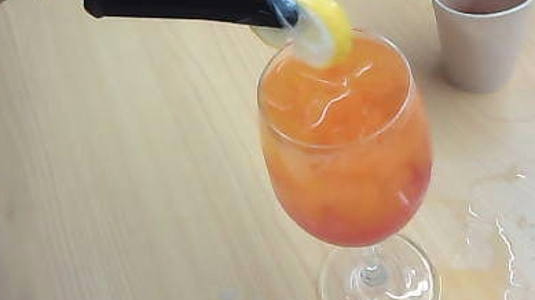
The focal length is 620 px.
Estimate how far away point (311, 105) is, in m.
0.254
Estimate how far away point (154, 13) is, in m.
0.258
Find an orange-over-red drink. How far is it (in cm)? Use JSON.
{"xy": [345, 139], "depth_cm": 24.0}
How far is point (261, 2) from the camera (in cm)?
24.5
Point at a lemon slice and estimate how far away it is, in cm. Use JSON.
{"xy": [318, 36], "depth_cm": 25.0}
